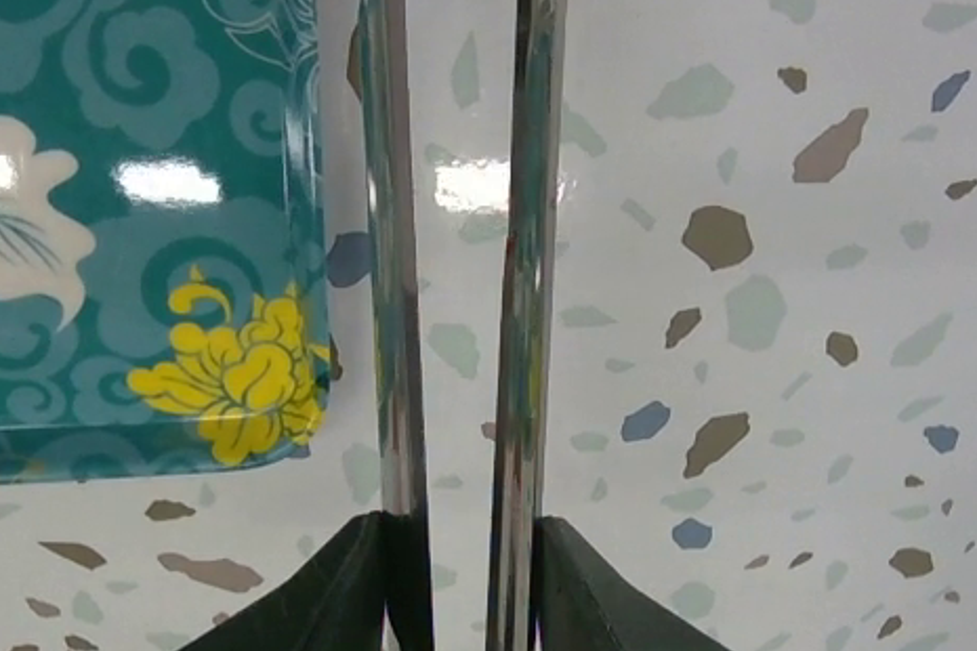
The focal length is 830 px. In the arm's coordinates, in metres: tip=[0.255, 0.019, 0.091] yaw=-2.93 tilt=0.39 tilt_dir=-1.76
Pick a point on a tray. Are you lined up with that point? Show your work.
Tray: pixel (53, 257)
Where the gripper would land: (414, 350)
Gap right in the picture ≈ -0.083 m
Gap up in the picture ≈ 0.031 m
Picture right, in the arm's axes = (cos(yaw), sin(yaw)) = (cos(-2.93), sin(-2.93)) = (-0.978, -0.210)
Picture up, in the arm's axes = (-sin(yaw), cos(yaw)) = (0.210, -0.978)
Move = gap right × picture right + gap up × picture up = -0.083 × (-0.978, -0.210) + 0.031 × (0.210, -0.978) = (0.088, -0.013) m
New position = tip + move = (0.255, 0.019) + (0.088, -0.013) = (0.343, 0.006) m
Distance to move = √(0.088² + (-0.013)²) = 0.089 m
Lined up (within 0.02 m)? 0.089 ≥ 0.02, so no
